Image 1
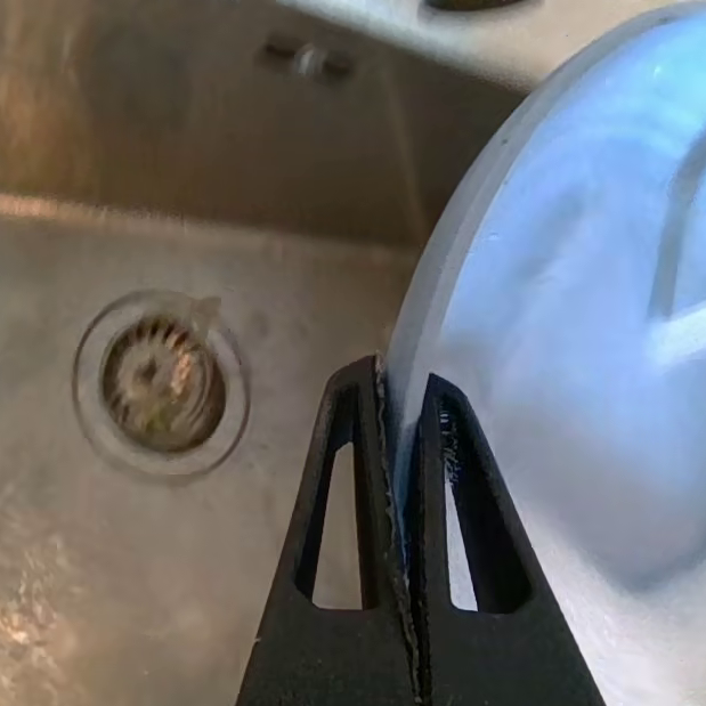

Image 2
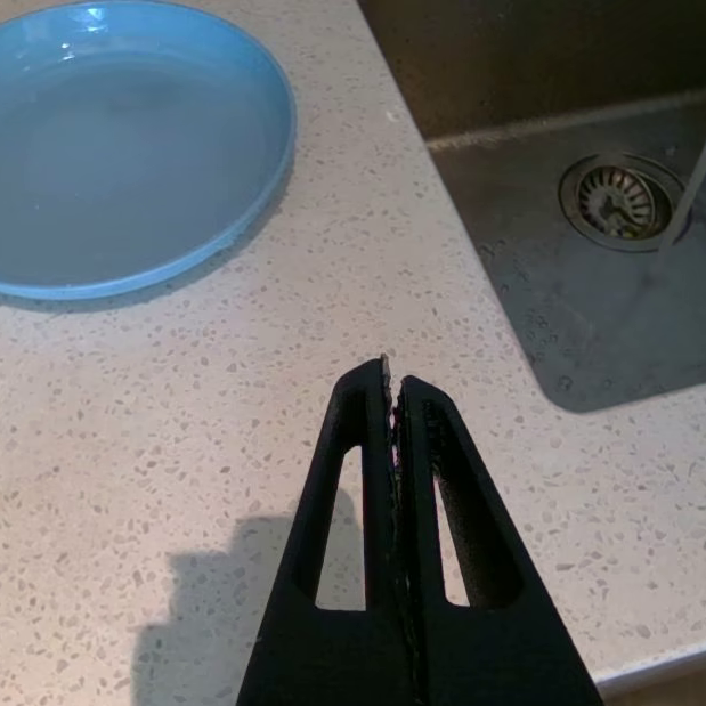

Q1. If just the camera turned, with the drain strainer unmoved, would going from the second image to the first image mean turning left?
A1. no

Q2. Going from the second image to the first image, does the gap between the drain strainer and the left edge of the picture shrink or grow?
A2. shrink

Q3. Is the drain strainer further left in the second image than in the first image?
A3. no

